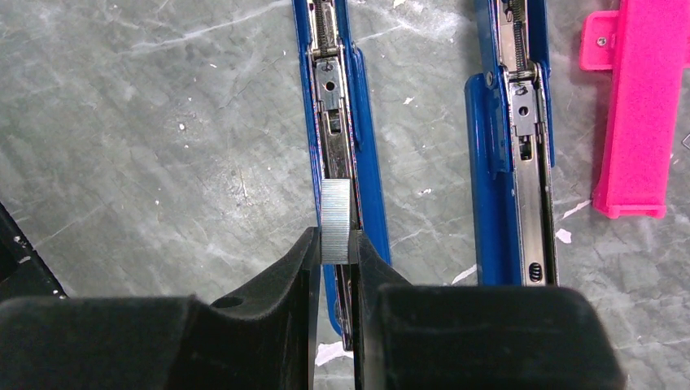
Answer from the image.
Determine whether the point at column 630, row 309 is located at a distance greater than 20 in from the camera.
a. No
b. Yes

a.

does the point at column 404, row 236 sit further than 10 in away from the lens
a. No
b. Yes

a.

In three-dimensional space, how far apart are the point at column 604, row 114 and the point at column 314, row 205?
a. 12 in
b. 6 in
c. 26 in

b.

What's the depth to the point at column 600, row 247?
a. 7 in
b. 10 in

a.

Depth estimate for the point at column 336, row 352, please.
a. 8 in
b. 4 in
c. 2 in

a.

